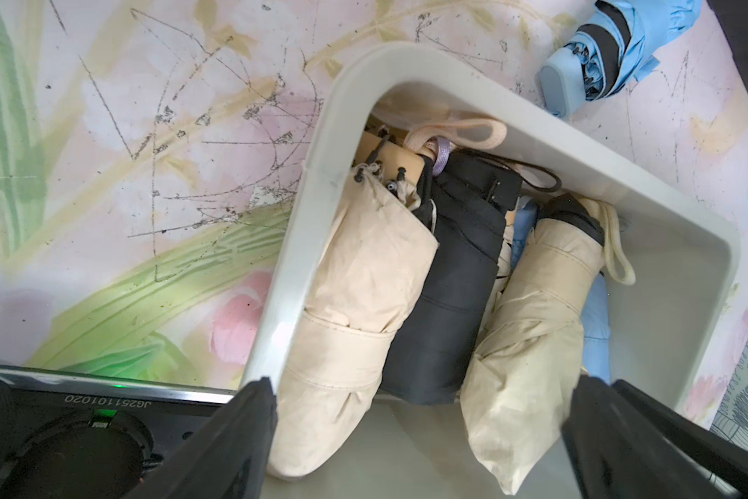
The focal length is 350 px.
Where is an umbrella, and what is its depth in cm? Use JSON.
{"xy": [380, 248], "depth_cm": 15.6}
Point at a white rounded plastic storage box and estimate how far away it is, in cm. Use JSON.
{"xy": [681, 244], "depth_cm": 26.3}
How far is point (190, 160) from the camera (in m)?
0.226
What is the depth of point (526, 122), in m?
0.148
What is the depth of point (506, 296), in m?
0.247
